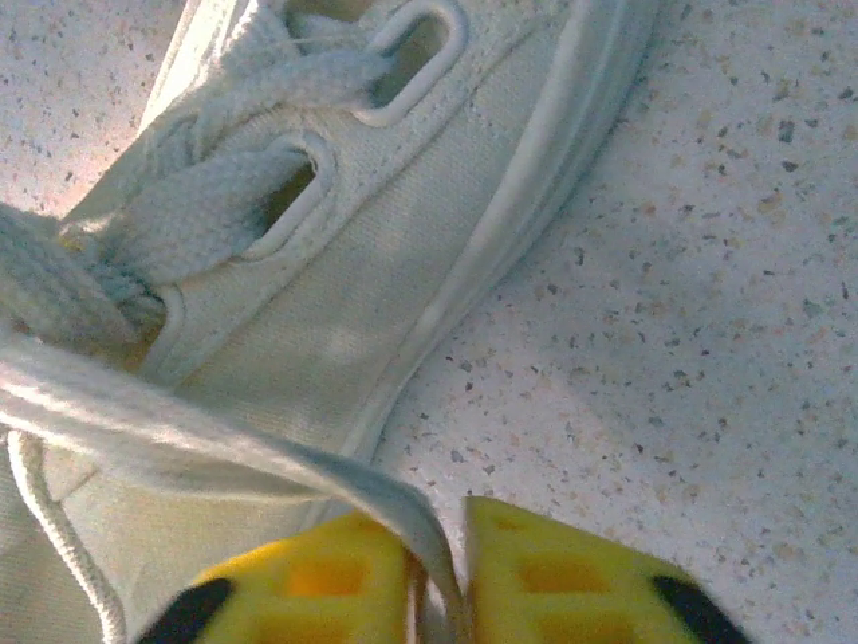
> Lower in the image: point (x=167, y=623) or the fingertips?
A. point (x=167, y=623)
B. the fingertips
A
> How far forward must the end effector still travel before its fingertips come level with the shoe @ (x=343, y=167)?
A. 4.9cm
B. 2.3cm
B
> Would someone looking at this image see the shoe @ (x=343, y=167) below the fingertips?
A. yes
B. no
B
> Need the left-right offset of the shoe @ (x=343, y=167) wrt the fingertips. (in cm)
left 1.6cm
